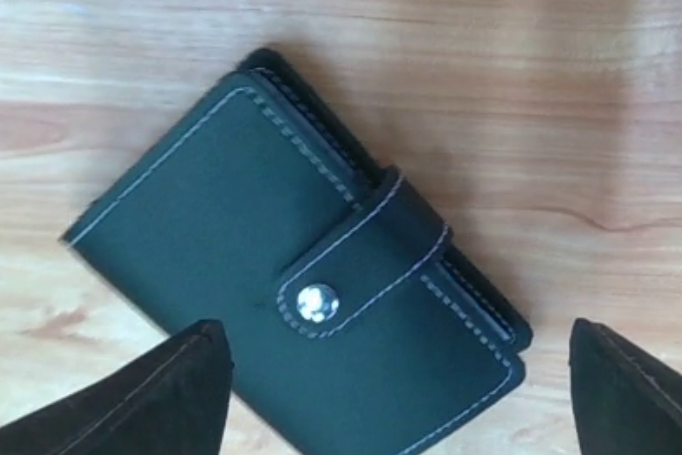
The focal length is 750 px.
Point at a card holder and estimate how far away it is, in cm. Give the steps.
Pixel: (261, 233)
Opposite edges: (162, 139), (460, 424)
Span in pixels = √((460 - 162)² + (424 - 139)²) = 412 px
Actual span ≈ 10.4 cm
Distance = focal length · actual span / span in pixels = 750 · 10.4 / 412 = 18.9 cm
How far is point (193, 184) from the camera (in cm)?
17.6
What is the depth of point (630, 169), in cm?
18.0
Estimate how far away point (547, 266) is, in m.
0.195
